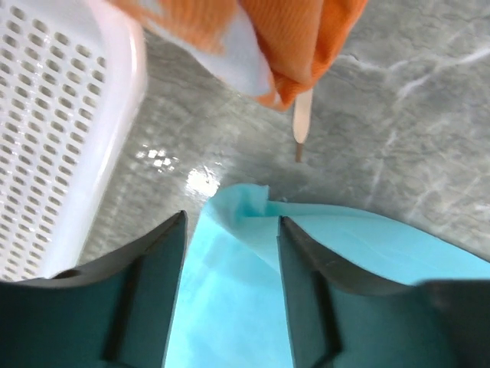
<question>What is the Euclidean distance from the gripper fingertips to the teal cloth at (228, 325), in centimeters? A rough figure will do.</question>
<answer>15 cm</answer>
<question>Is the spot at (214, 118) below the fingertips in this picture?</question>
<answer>no</answer>
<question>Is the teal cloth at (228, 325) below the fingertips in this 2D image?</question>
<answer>yes</answer>
